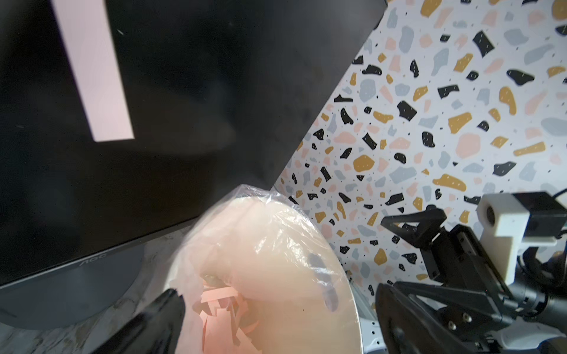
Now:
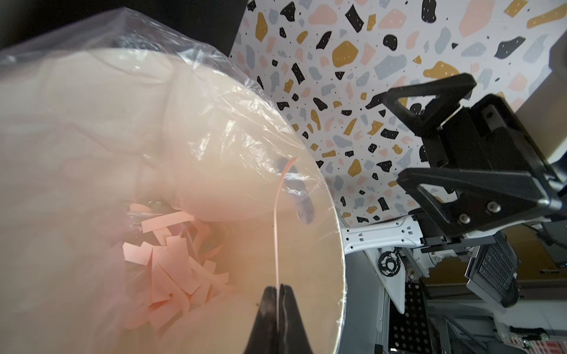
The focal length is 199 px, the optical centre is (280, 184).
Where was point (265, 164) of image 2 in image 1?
[301, 260]
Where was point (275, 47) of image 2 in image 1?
[308, 155]
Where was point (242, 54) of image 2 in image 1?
hidden
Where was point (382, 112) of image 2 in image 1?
[401, 209]
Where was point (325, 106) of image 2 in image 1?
[349, 200]
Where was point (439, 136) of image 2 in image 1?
[431, 251]
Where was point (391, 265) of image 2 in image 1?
out of view
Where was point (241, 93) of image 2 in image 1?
[288, 212]
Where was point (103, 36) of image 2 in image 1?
[233, 199]
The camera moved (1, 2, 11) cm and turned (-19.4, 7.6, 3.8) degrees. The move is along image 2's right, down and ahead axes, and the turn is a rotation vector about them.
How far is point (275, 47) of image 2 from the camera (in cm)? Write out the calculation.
In image 1: (308, 155)
Lens distortion: small, but non-square pixels can throw off triangulation
Estimated depth ≈ 59.7 cm
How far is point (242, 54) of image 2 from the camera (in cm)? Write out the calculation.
In image 1: hidden, so can't triangulate
Estimated depth ≈ 64.2 cm
